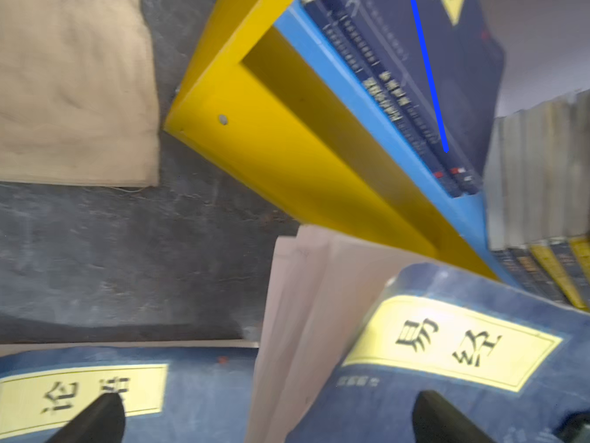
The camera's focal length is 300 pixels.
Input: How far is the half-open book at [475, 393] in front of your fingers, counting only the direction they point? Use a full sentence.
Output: Looking down the gripper's axis, the fingertips are behind the half-open book at [475, 393] by 0.9 inches.
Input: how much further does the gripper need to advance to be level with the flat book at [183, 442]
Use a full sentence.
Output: Measured along the approach axis, the fingertips are short of the flat book at [183, 442] by 2.6 inches.
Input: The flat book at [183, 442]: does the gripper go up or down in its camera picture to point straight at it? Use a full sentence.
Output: Judging by the wrist camera, the tool tip reaches alignment with the flat book at [183, 442] by moving down.
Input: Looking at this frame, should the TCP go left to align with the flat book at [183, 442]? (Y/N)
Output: Y
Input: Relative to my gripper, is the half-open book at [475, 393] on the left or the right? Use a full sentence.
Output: With respect to the fingers, the half-open book at [475, 393] is located on the right.
